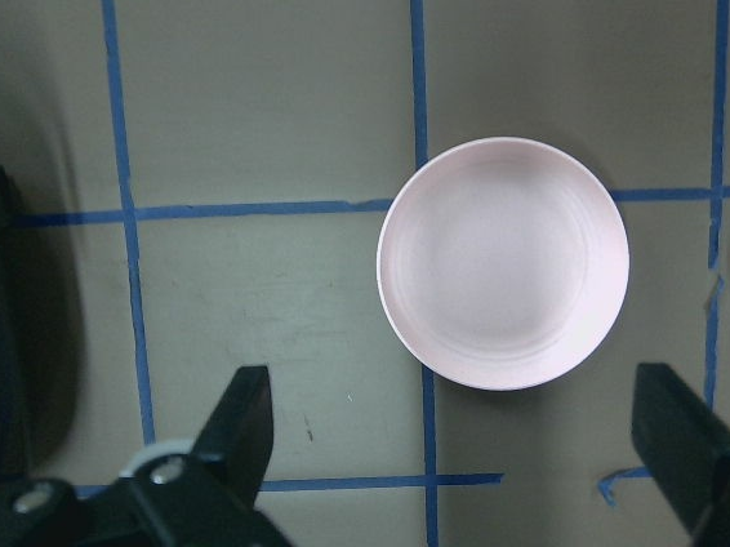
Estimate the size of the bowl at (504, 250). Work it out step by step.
True span ≈ 19.9 cm
Opposite edges: (503, 137), (503, 388)
Span in the image = 388 − 137 = 251 px
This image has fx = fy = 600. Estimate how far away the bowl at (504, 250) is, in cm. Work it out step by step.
Depth = focal length × true span / span in the image = 600 × 19.9 / 251 = 47.6 cm
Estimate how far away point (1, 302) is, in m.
0.448
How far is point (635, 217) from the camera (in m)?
0.494
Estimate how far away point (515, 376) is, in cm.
48.7
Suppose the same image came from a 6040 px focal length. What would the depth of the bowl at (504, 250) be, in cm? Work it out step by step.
Depth = focal length × true span / span in the image = 6040 × 19.9 / 251 = 478.9 cm
